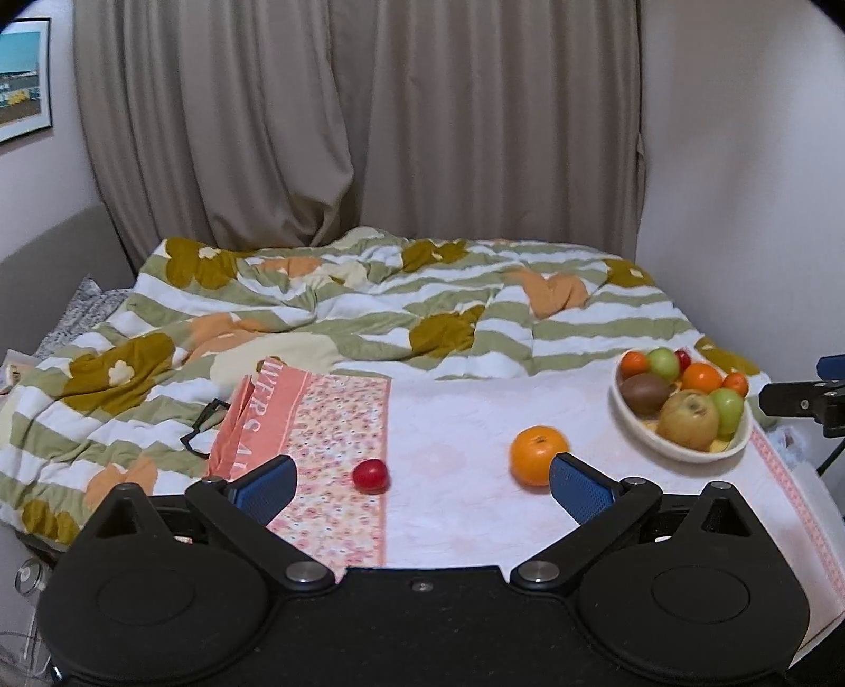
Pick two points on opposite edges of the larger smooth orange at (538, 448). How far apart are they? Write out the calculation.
True size ≈ 5.8 cm
Edge pixels: (519, 481), (551, 427)
Apparent size = √((551 − 519)² + (481 − 427)²) = 63 px
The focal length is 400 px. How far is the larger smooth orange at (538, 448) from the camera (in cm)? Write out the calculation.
Depth = focal length × true size ÷ apparent size = 400 × 5.8 ÷ 63 = 36.8 cm
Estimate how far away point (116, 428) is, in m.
0.665
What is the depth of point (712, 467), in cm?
34.7
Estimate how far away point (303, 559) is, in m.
0.065
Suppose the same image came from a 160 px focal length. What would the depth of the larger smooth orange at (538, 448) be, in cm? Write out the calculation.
Depth = focal length × true size ÷ apparent size = 160 × 5.8 ÷ 63 = 14.7 cm
